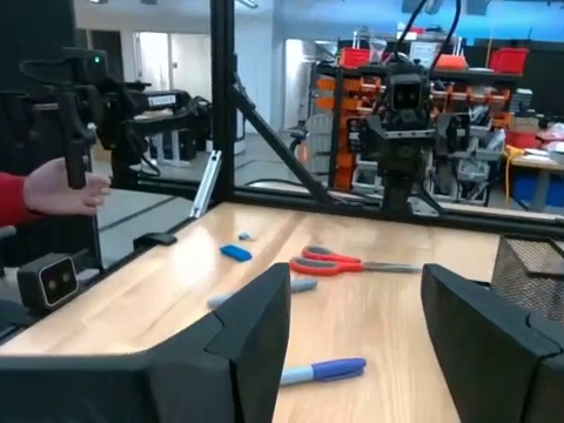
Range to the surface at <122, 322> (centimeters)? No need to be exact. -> 41 cm or so.
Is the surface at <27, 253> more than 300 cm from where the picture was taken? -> No.
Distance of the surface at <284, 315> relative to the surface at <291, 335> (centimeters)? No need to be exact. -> It's about 31 cm.
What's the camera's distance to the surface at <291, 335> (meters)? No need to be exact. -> Around 0.39 m.
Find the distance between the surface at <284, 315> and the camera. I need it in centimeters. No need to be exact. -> It's roughly 9 cm from the lens.
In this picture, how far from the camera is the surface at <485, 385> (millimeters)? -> Maybe 69 mm.
